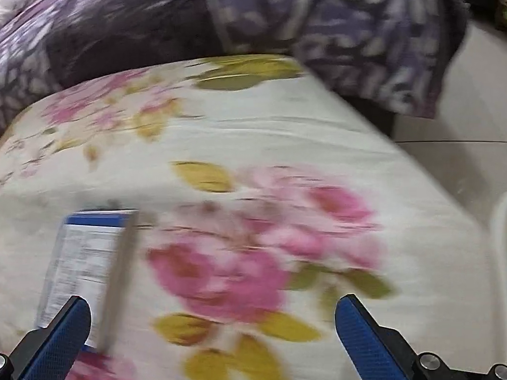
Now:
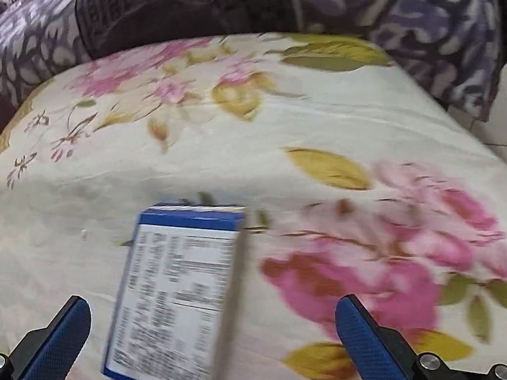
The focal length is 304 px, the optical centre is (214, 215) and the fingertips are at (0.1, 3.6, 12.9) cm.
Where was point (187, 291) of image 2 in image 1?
[88, 270]
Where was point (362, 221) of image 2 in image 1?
[222, 218]
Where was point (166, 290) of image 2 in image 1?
[76, 269]
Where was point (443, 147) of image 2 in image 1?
[330, 148]
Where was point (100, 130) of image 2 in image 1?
[56, 153]
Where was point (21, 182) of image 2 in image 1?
[0, 196]
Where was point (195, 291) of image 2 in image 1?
[93, 269]
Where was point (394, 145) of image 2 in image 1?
[271, 151]
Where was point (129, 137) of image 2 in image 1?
[71, 159]
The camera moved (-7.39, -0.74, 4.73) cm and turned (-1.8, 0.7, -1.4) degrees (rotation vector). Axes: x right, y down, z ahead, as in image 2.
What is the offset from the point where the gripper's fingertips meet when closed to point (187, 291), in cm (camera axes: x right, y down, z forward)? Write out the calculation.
Same point in image 1: (88, 270)
Lens distortion: too large to triangulate
Depth ≈ 13.8 cm
Right of the camera = (x − centre x) × depth / focal length = (187 − 214) × 13.8 / 304 = -1.2 cm
Down from the camera = (y − centre y) × depth / focal length = (291 − 215) × 13.8 / 304 = 3.4 cm
Offset = (right, down, depth) − fingertips = (-1.2, 3.4, 13.8) − (0.1, 3.6, 12.9) = (-1.3, -0.2, 0.9) cm
Between the fingers? maybe
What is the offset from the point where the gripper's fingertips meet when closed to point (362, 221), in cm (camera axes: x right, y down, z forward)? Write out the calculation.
Same point in image 1: (222, 218)
Lens distortion: too large to triangulate
Depth ≈ 14.4 cm
Right of the camera ≈ 7.7 cm
Down from the camera ≈ 0.3 cm
Offset = (right, down, depth) − fingertips = (7.7, 0.3, 14.4) − (0.1, 3.6, 12.9) = (7.6, -3.3, 1.5) cm
Between the fingers? no
